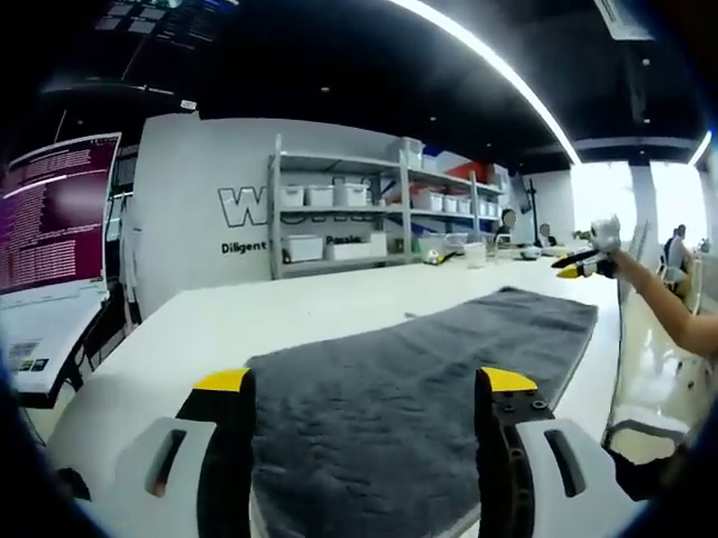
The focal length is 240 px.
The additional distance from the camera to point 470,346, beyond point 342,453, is 0.18 m.
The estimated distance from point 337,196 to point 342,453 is 2.54 m.
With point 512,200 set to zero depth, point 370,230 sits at -1.30 m.
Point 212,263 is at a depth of 2.27 m.
